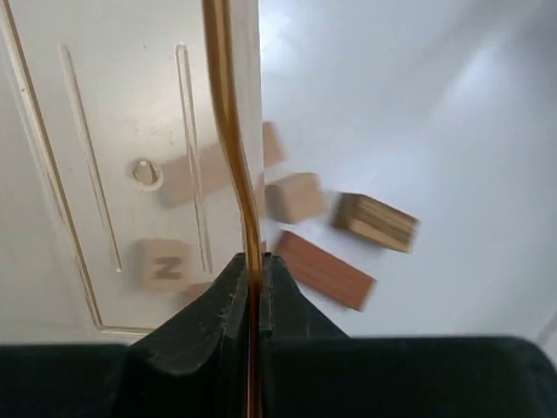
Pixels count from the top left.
> Does the camera see the spot at pixel x=266, y=1 at a greater distance than the spot at pixel x=511, y=176? Format: JSON
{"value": false}
> Does the camera see the spot at pixel x=556, y=118 at a greater distance than the spot at pixel x=427, y=105? Format: JSON
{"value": true}
> Does the camera see the spot at pixel x=47, y=259 at a greater distance than the spot at pixel x=480, y=330? Format: JSON
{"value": false}
> How far off is the spot at pixel x=193, y=58 from whoever took this picture? In centimeters, please. Format: JSON
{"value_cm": 31.9}
> Estimate, in the real 3D scene, the distance from the spot at pixel x=193, y=58 to the spot at pixel x=47, y=259. In centimeters, please. Format: JSON
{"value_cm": 16.2}
> How far do you reckon the spot at pixel x=266, y=1 is from the spot at pixel x=556, y=118? In centimeters, please. Format: JSON
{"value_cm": 33.2}
